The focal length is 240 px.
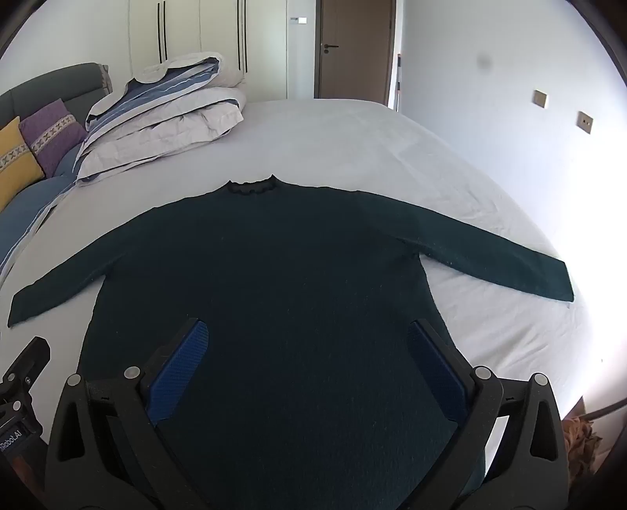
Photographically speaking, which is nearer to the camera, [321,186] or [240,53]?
[321,186]

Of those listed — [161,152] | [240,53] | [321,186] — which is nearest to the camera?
[321,186]

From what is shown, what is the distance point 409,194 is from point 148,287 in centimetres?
44.9

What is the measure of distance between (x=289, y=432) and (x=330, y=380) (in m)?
0.06

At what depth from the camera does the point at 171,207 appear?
0.37 metres

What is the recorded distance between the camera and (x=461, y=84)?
3.674ft

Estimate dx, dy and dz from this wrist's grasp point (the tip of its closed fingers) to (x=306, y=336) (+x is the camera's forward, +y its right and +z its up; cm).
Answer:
(9.2, -0.6, -4.1)

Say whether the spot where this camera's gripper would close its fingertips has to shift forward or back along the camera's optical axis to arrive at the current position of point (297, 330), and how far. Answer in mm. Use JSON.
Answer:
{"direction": "forward", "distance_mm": 97}

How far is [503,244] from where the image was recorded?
317 mm

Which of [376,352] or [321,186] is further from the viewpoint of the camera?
[321,186]

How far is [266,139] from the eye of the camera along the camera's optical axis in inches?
24.34

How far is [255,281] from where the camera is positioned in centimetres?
26.6

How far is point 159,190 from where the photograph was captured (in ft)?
1.43

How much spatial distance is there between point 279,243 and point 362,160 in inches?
13.05

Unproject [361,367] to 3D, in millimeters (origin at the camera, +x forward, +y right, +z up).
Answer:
(200, 45, -102)

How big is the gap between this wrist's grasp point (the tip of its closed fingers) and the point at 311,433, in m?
0.11

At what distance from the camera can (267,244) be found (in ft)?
1.01

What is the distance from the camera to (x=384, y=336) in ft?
0.73

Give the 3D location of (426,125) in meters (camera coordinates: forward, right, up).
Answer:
(1.704, 0.982, 1.088)

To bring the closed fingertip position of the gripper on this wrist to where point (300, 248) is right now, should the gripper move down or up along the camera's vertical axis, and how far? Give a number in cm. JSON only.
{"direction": "up", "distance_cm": 4.3}

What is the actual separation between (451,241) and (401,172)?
23.4 cm

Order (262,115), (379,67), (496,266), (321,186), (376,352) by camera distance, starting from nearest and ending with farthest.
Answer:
(376,352), (496,266), (321,186), (262,115), (379,67)

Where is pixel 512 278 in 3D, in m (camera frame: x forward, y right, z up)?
(0.271, 0.300, -0.037)

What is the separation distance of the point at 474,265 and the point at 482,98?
1440 millimetres

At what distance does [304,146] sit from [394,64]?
7.636ft

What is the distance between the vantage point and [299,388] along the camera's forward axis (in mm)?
184

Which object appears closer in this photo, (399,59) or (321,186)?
(321,186)
